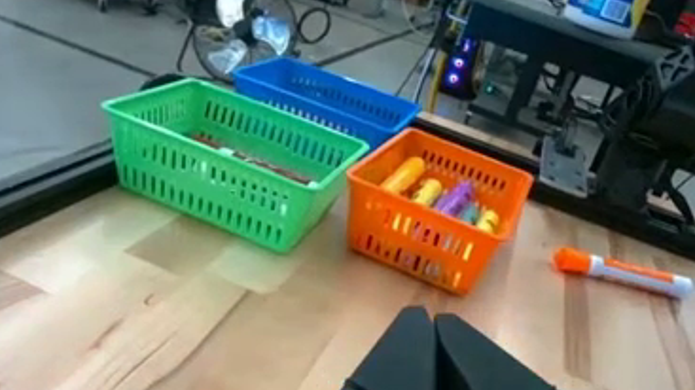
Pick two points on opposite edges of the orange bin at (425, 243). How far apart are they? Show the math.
Physical size ≈ 10.5 cm
Edges: (349, 176), (505, 239)
Size in the image = √((505 - 349)² + (239 - 176)²) = 168 px
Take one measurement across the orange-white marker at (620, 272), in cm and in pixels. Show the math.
Physical size ≈ 12.1 cm
Edges: (553, 257), (692, 288)
Size in the image = √((692 - 553)² + (288 - 257)²) = 142 px
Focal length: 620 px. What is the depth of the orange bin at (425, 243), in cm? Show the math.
Depth = focal length · physical size / size in the image = 620 · 10.5 / 168 = 38.8 cm
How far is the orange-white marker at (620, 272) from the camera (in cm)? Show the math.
Depth = focal length · physical size / size in the image = 620 · 12.1 / 142 = 52.8 cm
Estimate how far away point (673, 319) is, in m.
0.47
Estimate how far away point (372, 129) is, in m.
0.50
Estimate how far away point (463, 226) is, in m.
0.38
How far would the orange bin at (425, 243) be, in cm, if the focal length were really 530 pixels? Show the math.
Depth = focal length · physical size / size in the image = 530 · 10.5 / 168 = 33.1 cm
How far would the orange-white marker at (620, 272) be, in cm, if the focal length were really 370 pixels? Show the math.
Depth = focal length · physical size / size in the image = 370 · 12.1 / 142 = 31.5 cm
